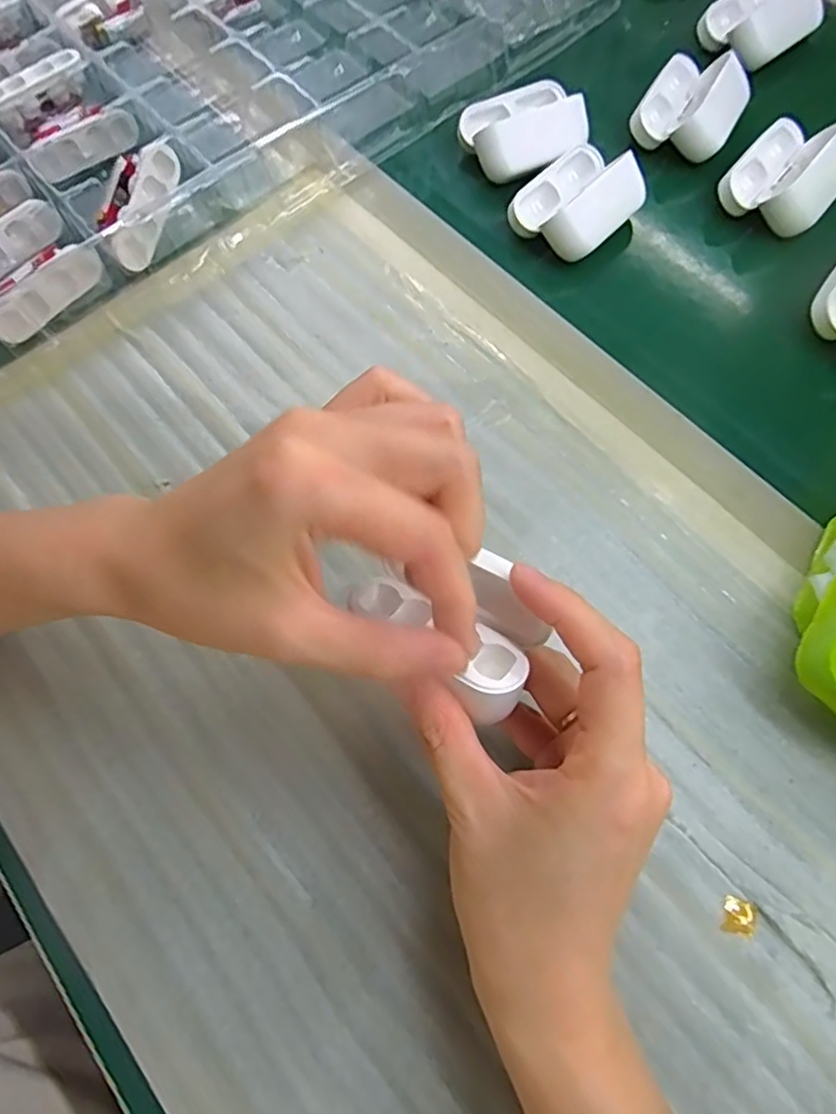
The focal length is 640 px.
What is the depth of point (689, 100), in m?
0.349
